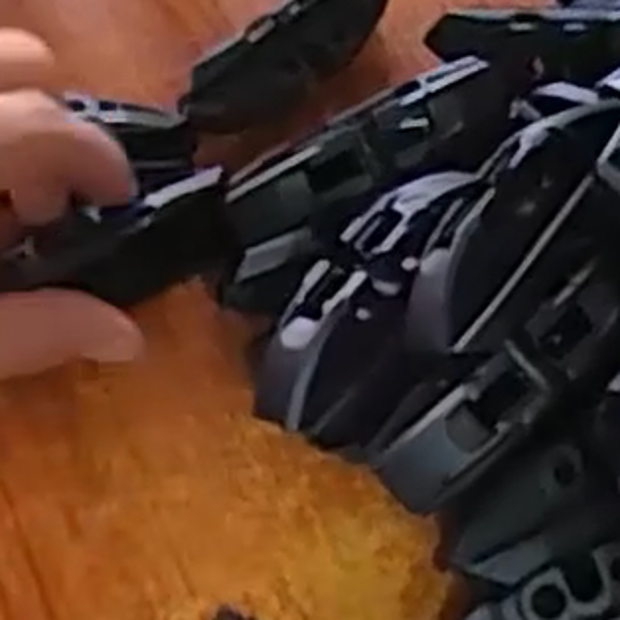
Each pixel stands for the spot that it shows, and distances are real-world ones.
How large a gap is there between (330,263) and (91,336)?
2.15 inches

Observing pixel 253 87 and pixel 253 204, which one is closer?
pixel 253 204

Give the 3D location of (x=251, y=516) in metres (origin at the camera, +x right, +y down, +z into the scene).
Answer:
(-0.013, 0.045, 0.299)

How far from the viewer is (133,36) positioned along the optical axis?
36.1 centimetres

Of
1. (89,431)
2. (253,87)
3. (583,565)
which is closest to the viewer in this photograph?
(583,565)

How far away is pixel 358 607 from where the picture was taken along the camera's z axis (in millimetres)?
292

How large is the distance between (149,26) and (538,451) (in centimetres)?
16.3

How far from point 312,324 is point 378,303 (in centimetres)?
1.5

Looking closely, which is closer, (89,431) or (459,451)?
(459,451)

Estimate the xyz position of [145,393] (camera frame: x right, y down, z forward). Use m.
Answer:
(-0.037, 0.019, 0.309)

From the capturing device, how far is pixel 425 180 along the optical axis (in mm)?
301

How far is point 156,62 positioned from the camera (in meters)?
0.357

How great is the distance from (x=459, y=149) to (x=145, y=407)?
3.66 inches

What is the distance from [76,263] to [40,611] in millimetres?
76

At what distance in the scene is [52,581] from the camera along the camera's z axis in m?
0.288

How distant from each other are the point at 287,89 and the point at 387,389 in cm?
10.3

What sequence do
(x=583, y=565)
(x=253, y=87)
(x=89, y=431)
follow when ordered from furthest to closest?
1. (x=253, y=87)
2. (x=89, y=431)
3. (x=583, y=565)

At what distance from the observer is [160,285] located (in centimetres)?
31.9

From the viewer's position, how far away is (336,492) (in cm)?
30.4

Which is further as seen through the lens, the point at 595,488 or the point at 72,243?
the point at 72,243

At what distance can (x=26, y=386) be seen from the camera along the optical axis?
0.306 meters

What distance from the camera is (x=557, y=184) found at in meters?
0.282

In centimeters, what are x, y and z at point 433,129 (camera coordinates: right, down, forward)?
(2.9, -4.2, 31.4)
